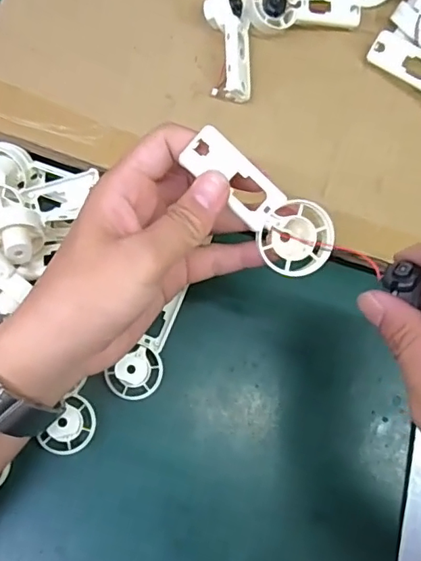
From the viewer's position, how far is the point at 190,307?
0.381m

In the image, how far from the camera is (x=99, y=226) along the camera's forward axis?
25.6cm

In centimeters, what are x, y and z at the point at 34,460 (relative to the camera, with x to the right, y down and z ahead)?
(-11.8, 12.0, 34.2)

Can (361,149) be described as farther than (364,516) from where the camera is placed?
Yes

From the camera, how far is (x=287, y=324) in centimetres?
38.7

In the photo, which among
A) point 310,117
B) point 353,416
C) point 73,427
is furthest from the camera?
point 310,117

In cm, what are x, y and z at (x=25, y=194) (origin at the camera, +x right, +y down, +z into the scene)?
(-13.0, -6.0, 36.6)

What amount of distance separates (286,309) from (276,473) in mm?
115

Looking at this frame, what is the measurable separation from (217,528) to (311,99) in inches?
12.53

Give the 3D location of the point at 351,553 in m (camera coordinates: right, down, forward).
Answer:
(0.093, 0.180, 0.347)

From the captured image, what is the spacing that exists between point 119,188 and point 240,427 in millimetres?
194

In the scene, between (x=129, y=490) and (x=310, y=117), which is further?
(x=310, y=117)

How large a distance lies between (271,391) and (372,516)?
0.105 m

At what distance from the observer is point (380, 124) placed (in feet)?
1.359

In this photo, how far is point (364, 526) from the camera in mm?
352

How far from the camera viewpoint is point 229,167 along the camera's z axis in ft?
0.888

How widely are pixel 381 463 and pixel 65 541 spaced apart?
0.714 ft

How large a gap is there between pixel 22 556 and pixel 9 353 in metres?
0.170

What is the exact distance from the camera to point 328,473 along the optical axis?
36.2 cm

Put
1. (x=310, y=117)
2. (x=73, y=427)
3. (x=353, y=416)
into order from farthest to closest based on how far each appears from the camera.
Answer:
(x=310, y=117), (x=353, y=416), (x=73, y=427)

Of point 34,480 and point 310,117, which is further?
point 310,117

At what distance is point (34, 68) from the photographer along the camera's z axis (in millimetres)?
380

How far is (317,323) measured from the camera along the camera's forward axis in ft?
1.265
